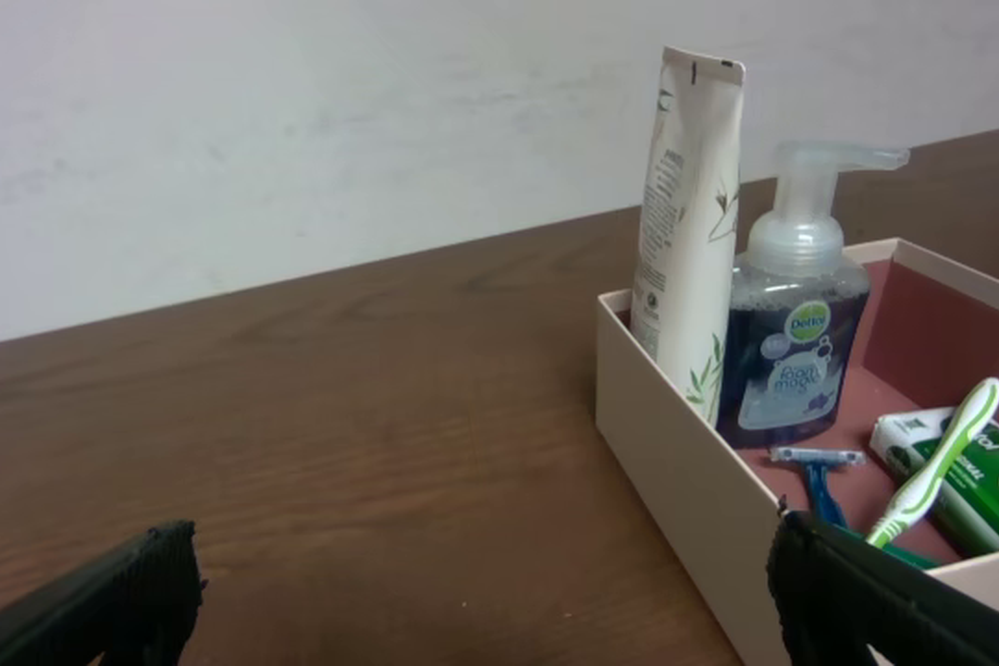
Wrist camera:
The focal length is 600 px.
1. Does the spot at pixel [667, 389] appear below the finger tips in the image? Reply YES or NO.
NO.
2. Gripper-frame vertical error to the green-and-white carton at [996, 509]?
Down: 11 centimeters.
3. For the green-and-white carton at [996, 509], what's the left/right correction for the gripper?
Right: 23 centimeters.
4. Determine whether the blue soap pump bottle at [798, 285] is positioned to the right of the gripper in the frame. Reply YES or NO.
YES.
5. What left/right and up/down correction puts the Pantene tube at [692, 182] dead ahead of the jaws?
Right: 9 centimeters and up: 2 centimeters.
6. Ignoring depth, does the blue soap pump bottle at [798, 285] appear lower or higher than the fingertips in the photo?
Higher.
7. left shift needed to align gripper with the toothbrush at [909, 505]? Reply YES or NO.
NO.
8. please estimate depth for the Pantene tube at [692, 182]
Around 24 centimeters.
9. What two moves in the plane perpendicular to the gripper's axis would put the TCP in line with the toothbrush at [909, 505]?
Right: 20 centimeters and down: 12 centimeters.
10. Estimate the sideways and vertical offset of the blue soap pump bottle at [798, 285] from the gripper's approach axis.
Right: 16 centimeters and down: 3 centimeters.
